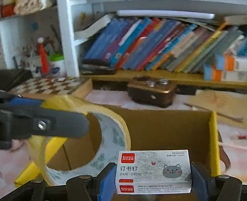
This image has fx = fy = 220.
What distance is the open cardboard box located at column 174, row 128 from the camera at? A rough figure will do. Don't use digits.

Thirty-seven centimetres

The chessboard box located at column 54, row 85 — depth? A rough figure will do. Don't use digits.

Seventy-one centimetres

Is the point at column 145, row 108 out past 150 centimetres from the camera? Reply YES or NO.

NO

